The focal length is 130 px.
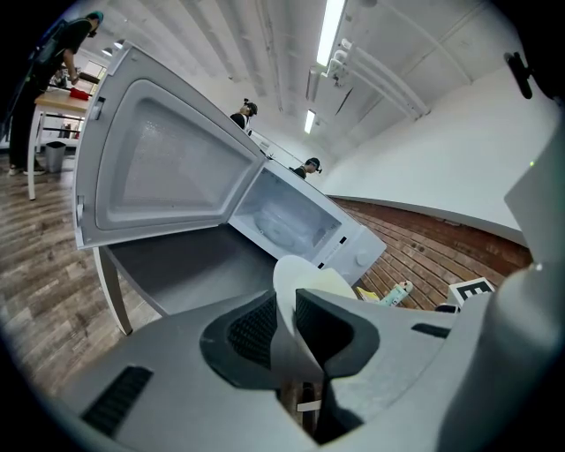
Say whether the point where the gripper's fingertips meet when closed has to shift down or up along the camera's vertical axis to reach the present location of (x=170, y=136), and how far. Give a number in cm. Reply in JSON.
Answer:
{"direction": "up", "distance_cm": 17.1}

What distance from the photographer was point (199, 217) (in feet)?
0.93

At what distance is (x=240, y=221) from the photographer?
40.9cm

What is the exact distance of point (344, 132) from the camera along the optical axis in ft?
9.64

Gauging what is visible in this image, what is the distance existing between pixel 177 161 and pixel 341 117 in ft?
12.24

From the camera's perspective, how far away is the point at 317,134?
3872 millimetres

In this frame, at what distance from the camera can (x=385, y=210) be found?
44.48 inches

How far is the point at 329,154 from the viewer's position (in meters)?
4.26

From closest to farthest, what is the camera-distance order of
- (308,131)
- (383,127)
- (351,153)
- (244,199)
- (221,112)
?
(221,112)
(244,199)
(383,127)
(351,153)
(308,131)

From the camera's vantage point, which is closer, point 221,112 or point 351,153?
point 221,112

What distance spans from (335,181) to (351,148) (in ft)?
4.62

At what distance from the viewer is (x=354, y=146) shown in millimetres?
3197

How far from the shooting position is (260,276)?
1.036ft

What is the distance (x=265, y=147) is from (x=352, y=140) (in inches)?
115.29

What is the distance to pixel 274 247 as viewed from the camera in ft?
1.36

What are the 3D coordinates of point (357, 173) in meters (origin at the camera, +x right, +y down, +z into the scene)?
(1.270, -0.866, 2.020)

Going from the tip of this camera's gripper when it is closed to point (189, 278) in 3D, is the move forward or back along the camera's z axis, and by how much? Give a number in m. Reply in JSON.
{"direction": "forward", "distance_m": 0.081}

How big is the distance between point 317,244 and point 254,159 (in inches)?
13.17

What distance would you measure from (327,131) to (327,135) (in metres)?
0.18

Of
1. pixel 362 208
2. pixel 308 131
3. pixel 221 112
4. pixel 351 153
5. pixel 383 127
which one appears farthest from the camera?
pixel 308 131

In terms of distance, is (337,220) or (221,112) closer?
(221,112)

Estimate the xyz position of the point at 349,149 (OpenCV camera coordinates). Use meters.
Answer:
(1.992, -2.263, 3.497)

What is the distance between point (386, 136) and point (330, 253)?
2612 millimetres

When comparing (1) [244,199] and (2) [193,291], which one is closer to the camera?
(2) [193,291]

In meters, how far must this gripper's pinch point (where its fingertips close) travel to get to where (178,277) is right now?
0.19

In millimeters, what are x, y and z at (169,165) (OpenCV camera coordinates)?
(-171, -88, 154)

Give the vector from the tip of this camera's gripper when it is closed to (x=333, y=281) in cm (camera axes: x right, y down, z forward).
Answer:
(5.4, 1.8, 4.3)
